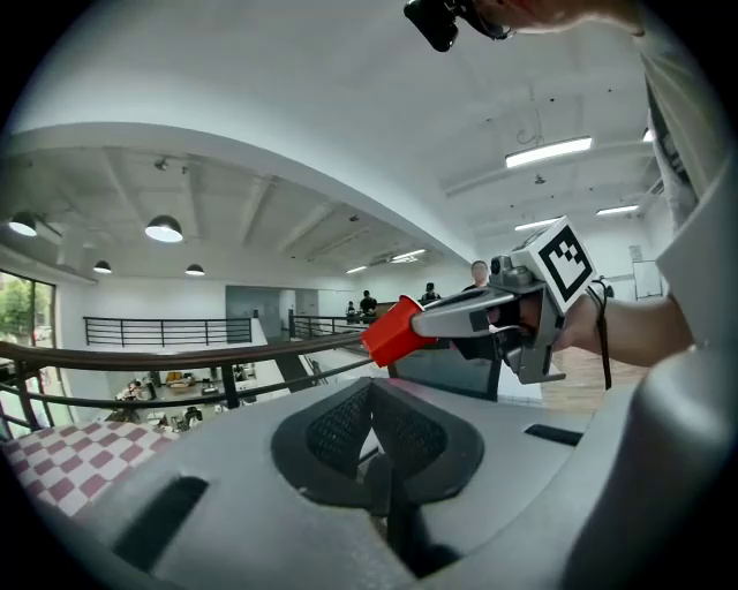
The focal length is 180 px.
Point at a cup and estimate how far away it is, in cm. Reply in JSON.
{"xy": [392, 333], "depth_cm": 19.8}
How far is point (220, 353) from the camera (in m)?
0.695
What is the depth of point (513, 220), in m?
4.251
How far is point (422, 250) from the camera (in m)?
5.953
